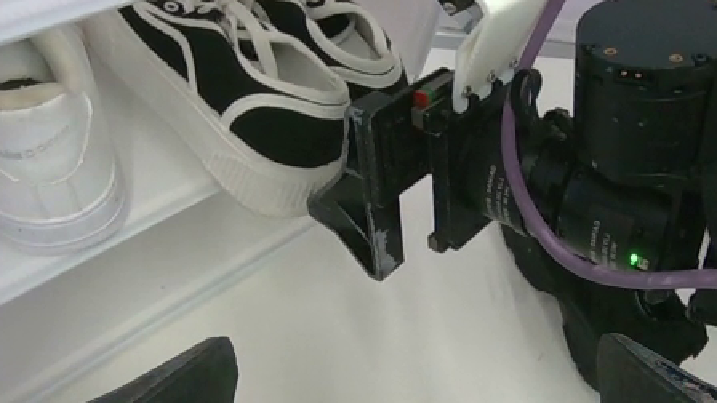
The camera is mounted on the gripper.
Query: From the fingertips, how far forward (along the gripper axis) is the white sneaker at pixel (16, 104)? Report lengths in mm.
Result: Approximately 151 mm.
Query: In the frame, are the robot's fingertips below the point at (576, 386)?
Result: Nope.
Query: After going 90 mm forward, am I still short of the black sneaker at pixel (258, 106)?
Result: yep
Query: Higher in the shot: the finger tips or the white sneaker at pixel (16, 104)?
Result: In the shot, the white sneaker at pixel (16, 104) appears higher than the finger tips.
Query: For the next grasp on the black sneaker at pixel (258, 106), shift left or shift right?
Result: Pretty sure it's left.
